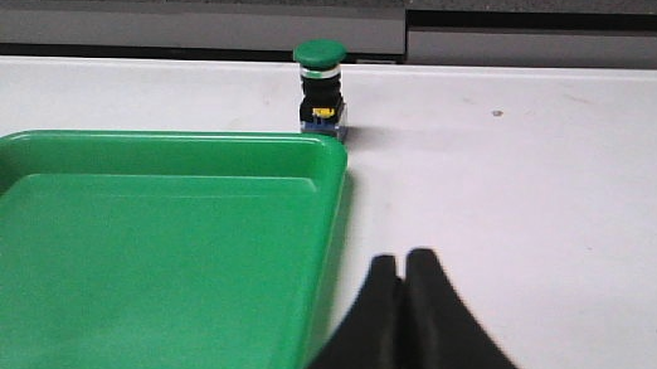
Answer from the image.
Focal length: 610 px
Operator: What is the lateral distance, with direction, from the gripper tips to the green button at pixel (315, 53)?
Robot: 6.2 centimeters left, more or less.
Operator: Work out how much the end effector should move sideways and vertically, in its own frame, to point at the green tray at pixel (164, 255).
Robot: Go 14.3 centimeters left and 12.9 centimeters down.
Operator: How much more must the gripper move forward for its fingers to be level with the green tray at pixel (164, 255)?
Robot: Approximately 22.6 centimeters.
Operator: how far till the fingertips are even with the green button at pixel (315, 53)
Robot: About 33.3 centimeters along the axis.
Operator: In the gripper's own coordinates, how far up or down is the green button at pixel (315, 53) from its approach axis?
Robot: It's 3.1 centimeters down in the gripper's frame.
